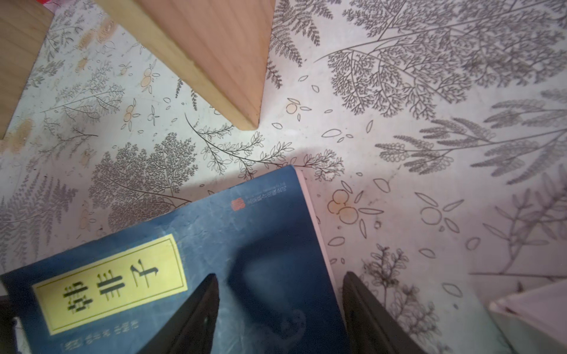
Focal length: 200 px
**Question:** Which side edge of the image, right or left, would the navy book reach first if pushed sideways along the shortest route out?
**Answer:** left

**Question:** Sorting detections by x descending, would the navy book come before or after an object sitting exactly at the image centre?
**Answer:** after

